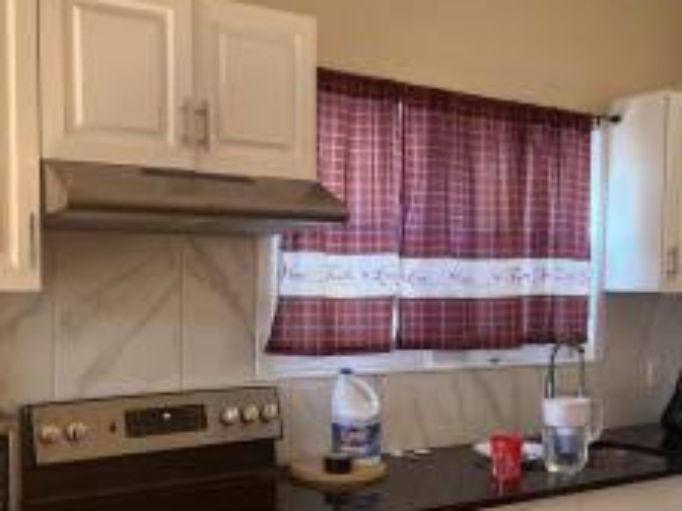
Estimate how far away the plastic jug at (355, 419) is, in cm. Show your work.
Opposite edges: (354, 371), (353, 459)
Actual size ≈ 28.2 cm
Apparent size = √((354 - 353)² + (459 - 371)²) = 88 px
Focal length ≈ 910 px
Distance from the camera = focal length × actual size / apparent size = 910 × 28.2 / 88 = 291.6 cm
